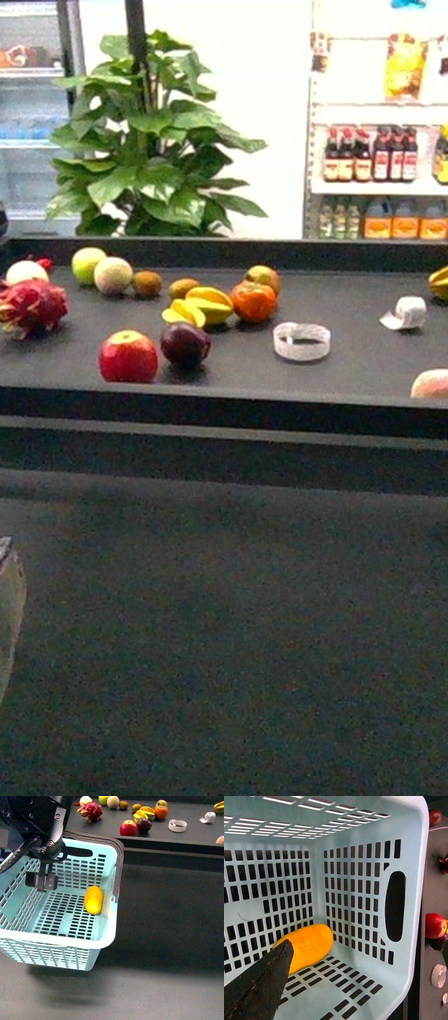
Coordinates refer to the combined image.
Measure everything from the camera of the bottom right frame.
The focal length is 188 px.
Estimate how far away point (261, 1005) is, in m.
0.072
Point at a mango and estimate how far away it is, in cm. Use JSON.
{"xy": [306, 945], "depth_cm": 32.7}
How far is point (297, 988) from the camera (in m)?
0.282
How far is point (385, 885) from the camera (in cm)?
27.7
